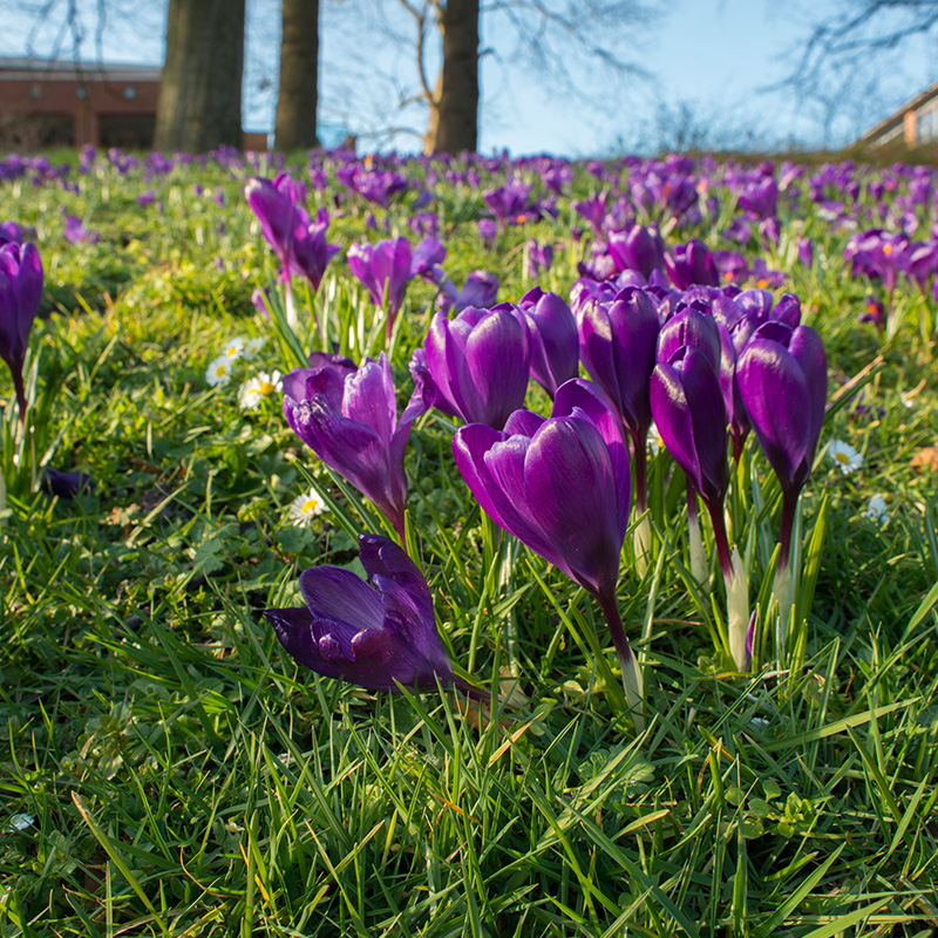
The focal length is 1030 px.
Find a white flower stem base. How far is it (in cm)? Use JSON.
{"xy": [738, 611], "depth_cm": 32.1}
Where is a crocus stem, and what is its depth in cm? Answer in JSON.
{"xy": [784, 571], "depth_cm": 32.3}
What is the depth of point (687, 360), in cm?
28.6
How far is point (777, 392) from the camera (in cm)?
29.3
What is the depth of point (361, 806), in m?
0.300
